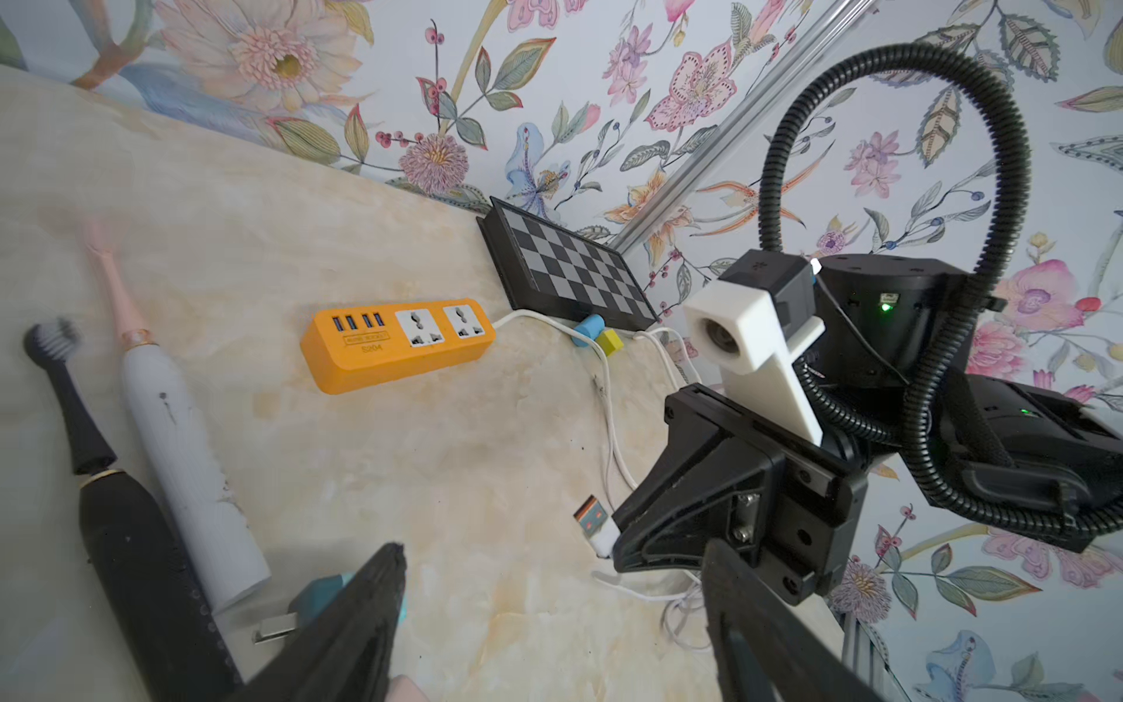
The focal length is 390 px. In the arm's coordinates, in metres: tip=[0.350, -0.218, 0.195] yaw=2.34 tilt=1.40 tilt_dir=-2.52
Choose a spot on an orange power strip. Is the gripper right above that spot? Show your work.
Orange power strip: pixel (396, 343)
Where the gripper would land: below the picture
Error right in the picture ≈ -0.035 m
Error up in the picture ≈ 0.188 m
Picture right, in the arm's axes = (cos(yaw), sin(yaw)) = (cos(2.34), sin(2.34)) = (-0.696, 0.718)
Picture up, in the arm's axes = (-sin(yaw), cos(yaw)) = (-0.718, -0.696)
Move = error right * picture right + error up * picture up = -0.035 * (-0.696, 0.718) + 0.188 * (-0.718, -0.696) = (-0.111, -0.156) m
Target = tip + move = (0.350, -0.218) + (-0.111, -0.156) = (0.239, -0.374) m
Length of the move = sqrt((-0.111)^2 + (-0.156)^2) = 0.191 m
Lined up (within 0.02 m)? 0.191 >= 0.02, so no
